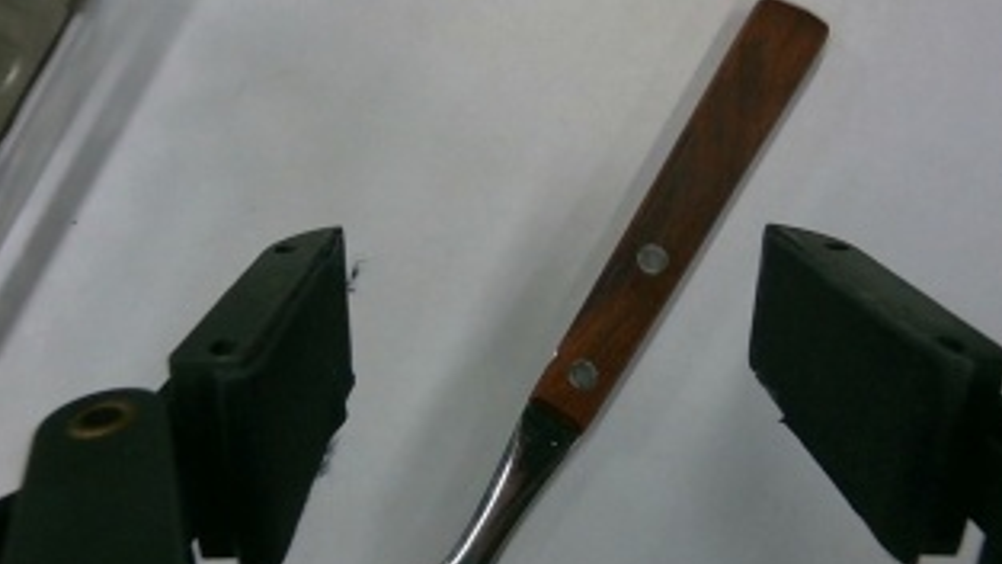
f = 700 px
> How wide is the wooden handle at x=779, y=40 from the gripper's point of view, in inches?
0.6 inches
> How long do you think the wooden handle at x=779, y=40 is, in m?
0.095 metres
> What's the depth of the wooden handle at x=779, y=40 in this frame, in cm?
14.1 centimetres
